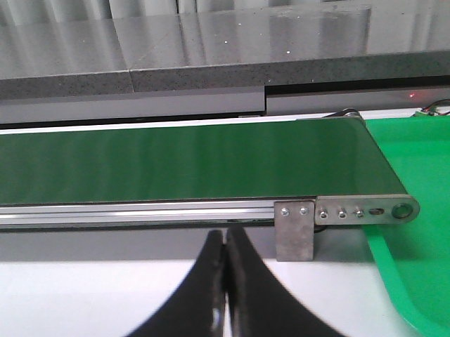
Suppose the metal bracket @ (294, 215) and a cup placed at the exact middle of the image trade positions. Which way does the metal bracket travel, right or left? left
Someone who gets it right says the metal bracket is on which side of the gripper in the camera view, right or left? right
